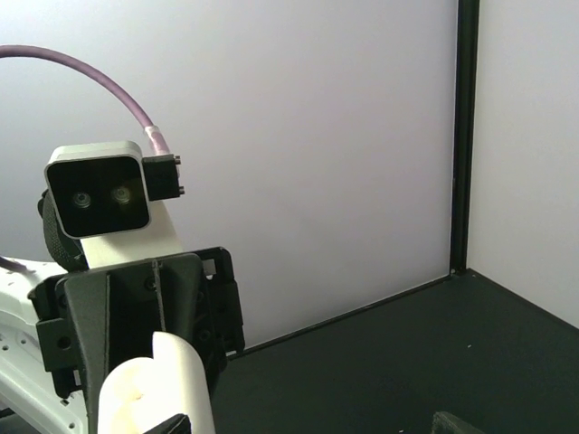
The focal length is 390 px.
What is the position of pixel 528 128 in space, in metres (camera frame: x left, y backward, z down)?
(-0.444, -0.708, -0.164)

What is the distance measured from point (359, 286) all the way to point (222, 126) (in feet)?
1.571

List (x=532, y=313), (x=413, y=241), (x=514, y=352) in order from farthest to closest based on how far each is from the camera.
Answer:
(x=413, y=241) > (x=532, y=313) > (x=514, y=352)

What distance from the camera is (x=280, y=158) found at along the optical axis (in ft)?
2.380

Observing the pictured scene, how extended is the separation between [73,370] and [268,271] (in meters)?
0.604

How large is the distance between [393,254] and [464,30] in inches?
19.35

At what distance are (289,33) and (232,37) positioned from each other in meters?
0.096

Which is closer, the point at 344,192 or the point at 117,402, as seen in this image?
the point at 117,402

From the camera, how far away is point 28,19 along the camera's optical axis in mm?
533

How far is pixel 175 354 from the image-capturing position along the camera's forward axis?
139mm

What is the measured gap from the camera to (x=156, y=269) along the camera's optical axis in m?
0.192

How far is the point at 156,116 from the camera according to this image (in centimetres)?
62.6

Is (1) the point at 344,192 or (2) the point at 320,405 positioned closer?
(2) the point at 320,405

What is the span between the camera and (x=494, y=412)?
56.7 centimetres

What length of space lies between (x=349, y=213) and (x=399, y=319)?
0.789 ft

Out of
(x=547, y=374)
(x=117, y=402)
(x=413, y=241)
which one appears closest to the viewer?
(x=117, y=402)

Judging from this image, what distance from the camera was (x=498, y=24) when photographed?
712 millimetres

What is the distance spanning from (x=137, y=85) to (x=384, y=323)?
2.053ft

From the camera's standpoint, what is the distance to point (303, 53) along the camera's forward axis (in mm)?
677

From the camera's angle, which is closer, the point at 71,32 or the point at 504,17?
the point at 71,32

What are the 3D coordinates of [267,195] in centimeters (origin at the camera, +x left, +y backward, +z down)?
(4.1, -74.0, -4.0)

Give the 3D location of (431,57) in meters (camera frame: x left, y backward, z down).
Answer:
(-0.283, -0.772, -0.319)

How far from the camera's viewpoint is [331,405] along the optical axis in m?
0.621
